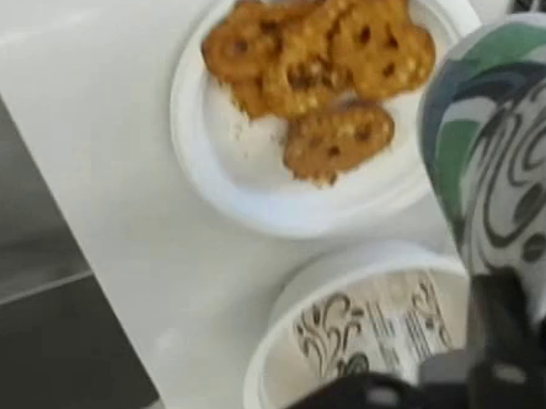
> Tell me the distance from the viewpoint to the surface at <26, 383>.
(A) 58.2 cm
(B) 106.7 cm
A
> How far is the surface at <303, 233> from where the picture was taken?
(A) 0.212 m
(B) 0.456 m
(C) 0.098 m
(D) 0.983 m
B
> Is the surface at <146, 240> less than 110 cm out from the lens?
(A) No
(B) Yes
B
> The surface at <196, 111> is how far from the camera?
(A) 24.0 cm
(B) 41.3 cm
B
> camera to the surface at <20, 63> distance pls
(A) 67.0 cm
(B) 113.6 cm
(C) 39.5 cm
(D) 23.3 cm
C
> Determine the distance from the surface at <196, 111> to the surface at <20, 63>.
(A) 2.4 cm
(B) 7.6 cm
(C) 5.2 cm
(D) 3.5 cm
B
